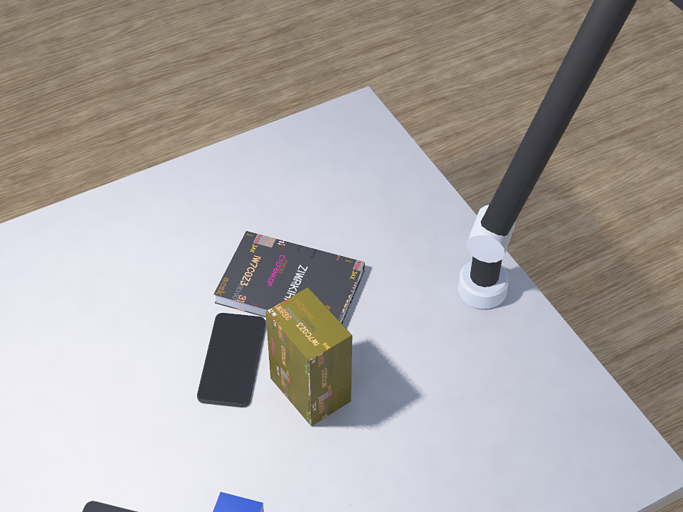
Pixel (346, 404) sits 1.6 m from the camera.
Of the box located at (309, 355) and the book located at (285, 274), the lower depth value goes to the box.
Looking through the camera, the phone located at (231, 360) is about 1.6 m away.
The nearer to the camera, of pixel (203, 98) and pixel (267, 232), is pixel (267, 232).
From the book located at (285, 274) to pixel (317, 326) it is 0.2 m.
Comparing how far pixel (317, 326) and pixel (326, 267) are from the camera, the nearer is pixel (317, 326).
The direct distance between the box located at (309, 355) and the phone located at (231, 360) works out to 0.2 m.
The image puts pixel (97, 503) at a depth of 1.5 m.
